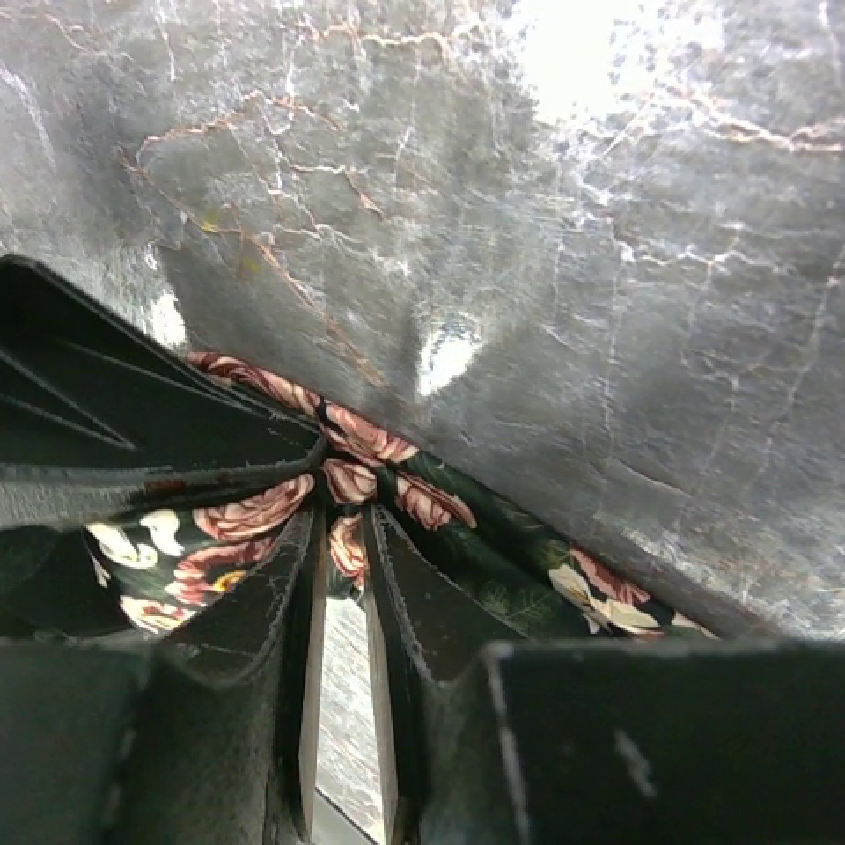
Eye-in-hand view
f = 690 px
Query: Say whether the arm needs to shift left or right to align with the floral fabric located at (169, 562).
Result: left
